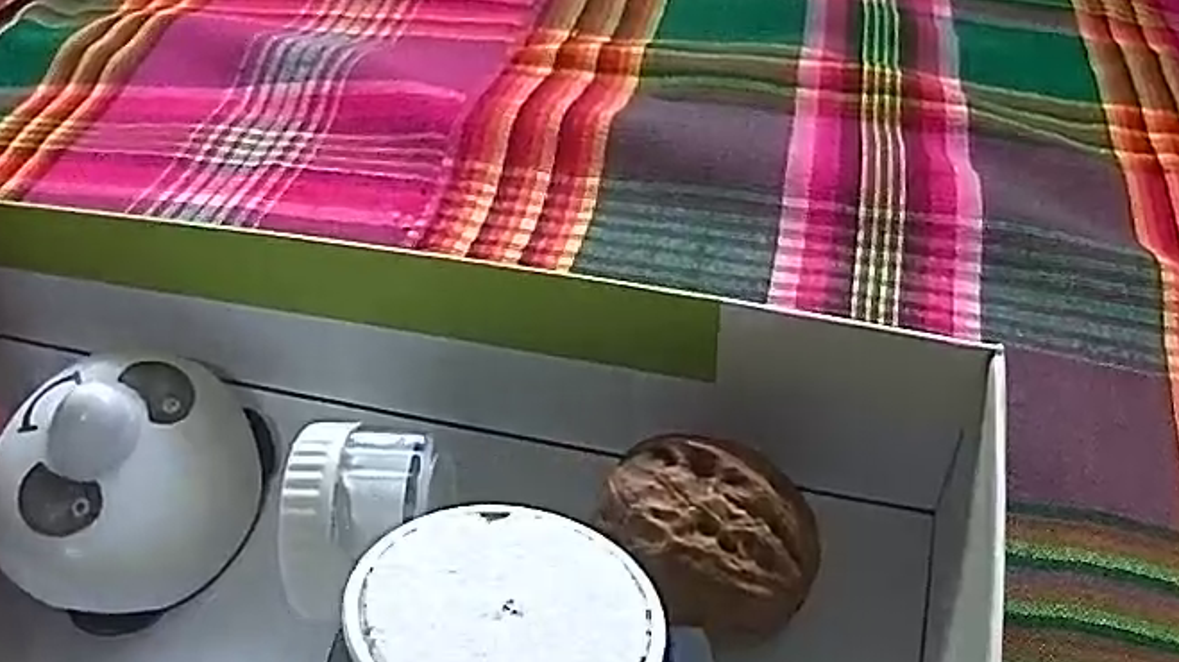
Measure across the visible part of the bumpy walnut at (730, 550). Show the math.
Physical size ≈ 2.9 cm
Edges: (631, 451), (794, 614)
Size in the image = √((794 - 631)² + (614 - 451)²) = 231 px
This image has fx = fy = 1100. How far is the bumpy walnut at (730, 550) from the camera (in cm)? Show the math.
Depth = focal length × physical size / size in the image = 1100 × 2.9 / 231 = 13.8 cm
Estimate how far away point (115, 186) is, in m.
0.233
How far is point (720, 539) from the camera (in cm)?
13.0
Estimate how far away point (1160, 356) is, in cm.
17.3
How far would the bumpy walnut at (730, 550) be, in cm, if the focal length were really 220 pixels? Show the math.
Depth = focal length × physical size / size in the image = 220 × 2.9 / 231 = 2.8 cm
